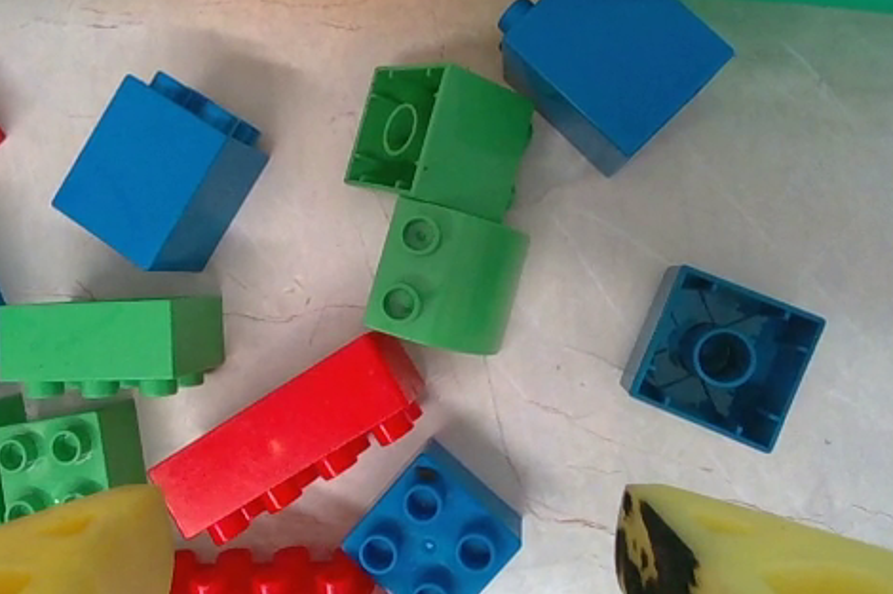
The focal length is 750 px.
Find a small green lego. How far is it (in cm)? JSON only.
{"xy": [54, 460], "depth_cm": 19.2}
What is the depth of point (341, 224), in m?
0.20
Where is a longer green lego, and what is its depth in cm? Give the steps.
Pixel: (154, 346)
Opposite edges: (108, 302), (112, 393)
Size in pixels = √((112 − 108)² + (393 − 302)²) = 91 px
Real size ≈ 2.3 cm
Depth = focal length × real size / size in pixels = 750 × 2.3 / 91 = 19.0 cm
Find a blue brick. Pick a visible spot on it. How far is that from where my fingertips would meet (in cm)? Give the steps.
Where the fingertips would meet: pixel (392, 524), depth ≈ 9.3 cm
Blue brick: pixel (437, 536), depth ≈ 17.6 cm
Ahead = object depth − fingertip depth = 17.6 − 9.3 = 8.3 cm
Right of the fingertips ≈ 1.2 cm
Down from the fingertips ≈ 3.4 cm
Straight-line distance = √(ahead² + right² + down²) = √(8.3² + 1.2² + 3.4²) = 9.0 cm
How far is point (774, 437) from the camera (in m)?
0.16
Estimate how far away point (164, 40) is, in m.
0.22
